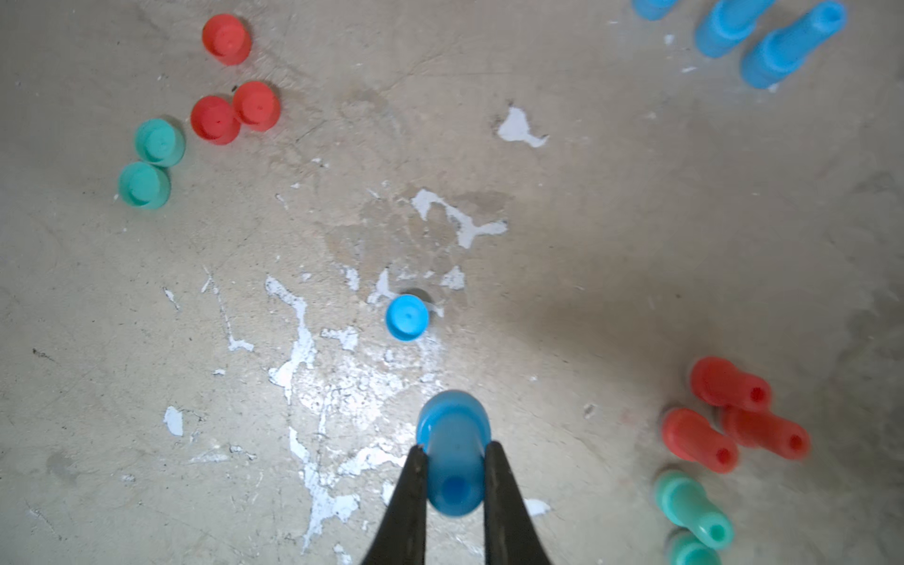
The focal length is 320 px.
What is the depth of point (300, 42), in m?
0.20
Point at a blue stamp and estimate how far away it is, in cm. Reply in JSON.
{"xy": [452, 424], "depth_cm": 9.9}
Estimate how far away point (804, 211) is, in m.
0.20
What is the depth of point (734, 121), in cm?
20.1
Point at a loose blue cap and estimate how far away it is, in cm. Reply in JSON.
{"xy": [407, 316], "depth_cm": 19.5}
